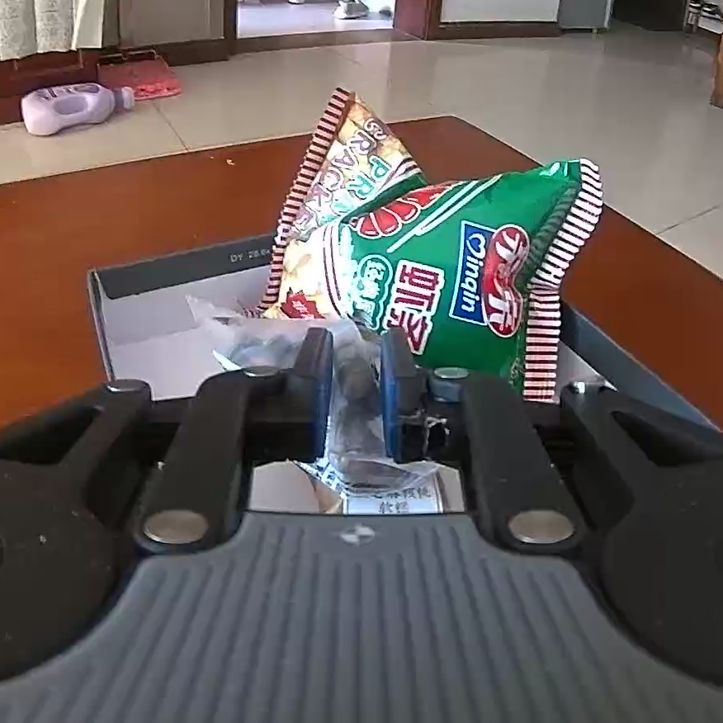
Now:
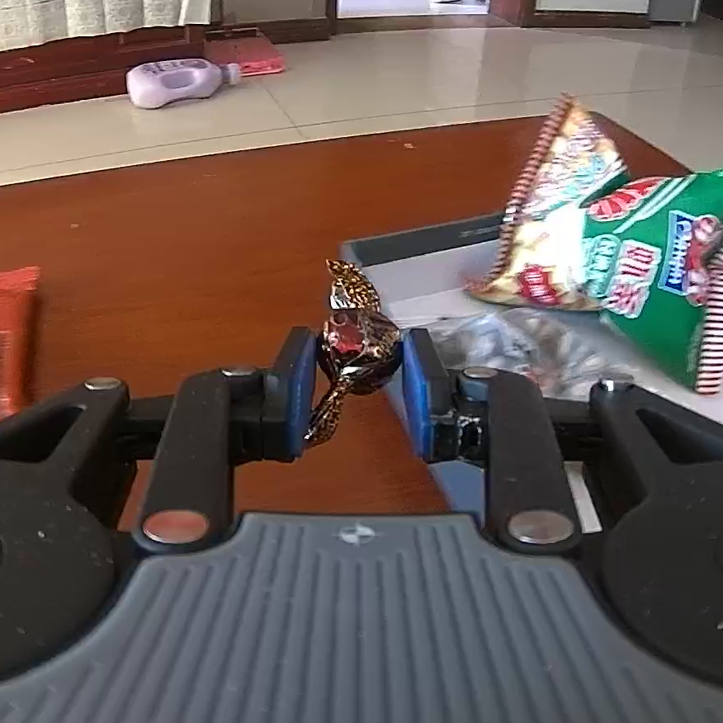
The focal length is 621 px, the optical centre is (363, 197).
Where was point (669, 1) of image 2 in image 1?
[579, 8]
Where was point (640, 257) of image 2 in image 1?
[420, 281]
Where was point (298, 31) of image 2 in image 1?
[196, 52]
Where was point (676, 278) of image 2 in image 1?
[470, 305]
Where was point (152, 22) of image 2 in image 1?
[45, 47]
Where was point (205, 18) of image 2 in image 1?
[98, 41]
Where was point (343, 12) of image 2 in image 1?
[243, 32]
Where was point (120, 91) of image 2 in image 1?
[15, 119]
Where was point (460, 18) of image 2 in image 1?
[364, 33]
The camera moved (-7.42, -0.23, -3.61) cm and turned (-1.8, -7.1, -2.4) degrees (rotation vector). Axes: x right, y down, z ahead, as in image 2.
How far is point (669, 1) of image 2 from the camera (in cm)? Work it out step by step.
Same point in image 1: (579, 8)
Lens distortion: too large to triangulate
Estimated depth: about 311.3 cm
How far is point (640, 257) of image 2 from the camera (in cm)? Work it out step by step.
Same point in image 1: (420, 281)
Lens distortion: too large to triangulate
Estimated depth: about 24.6 cm
